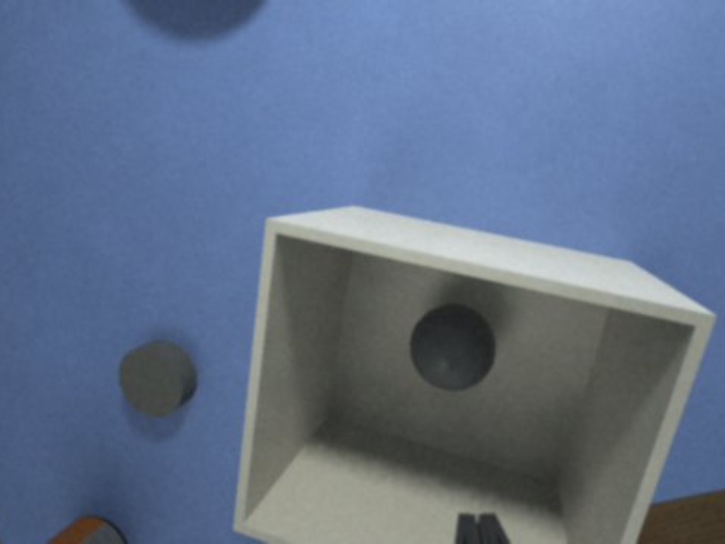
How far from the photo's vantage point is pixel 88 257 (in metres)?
0.29

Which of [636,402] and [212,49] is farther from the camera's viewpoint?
[212,49]

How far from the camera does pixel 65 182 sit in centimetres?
28.8

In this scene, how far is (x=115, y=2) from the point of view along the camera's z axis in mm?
254

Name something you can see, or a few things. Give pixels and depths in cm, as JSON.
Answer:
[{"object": "cap", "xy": [157, 378], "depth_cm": 27.7}, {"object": "bin", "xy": [484, 446], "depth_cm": 23.3}, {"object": "ball", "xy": [452, 346], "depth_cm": 18.8}]

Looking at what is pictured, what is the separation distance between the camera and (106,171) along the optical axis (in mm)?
277

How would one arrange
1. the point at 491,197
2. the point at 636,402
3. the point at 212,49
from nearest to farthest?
the point at 636,402, the point at 491,197, the point at 212,49

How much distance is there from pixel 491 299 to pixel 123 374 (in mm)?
223

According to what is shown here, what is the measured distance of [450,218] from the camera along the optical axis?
220 millimetres

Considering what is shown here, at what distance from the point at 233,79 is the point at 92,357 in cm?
20.0

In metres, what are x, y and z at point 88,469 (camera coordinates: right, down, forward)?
(-0.188, 0.137, 0.329)

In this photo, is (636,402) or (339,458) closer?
(636,402)

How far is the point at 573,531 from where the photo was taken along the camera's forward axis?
0.18 meters

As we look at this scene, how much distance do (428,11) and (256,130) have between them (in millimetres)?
104

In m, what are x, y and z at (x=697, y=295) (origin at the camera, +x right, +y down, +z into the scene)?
(0.152, 0.011, 0.191)

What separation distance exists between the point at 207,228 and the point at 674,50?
0.799 feet

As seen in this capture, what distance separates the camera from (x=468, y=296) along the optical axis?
221 mm

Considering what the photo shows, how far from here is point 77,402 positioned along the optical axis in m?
0.32
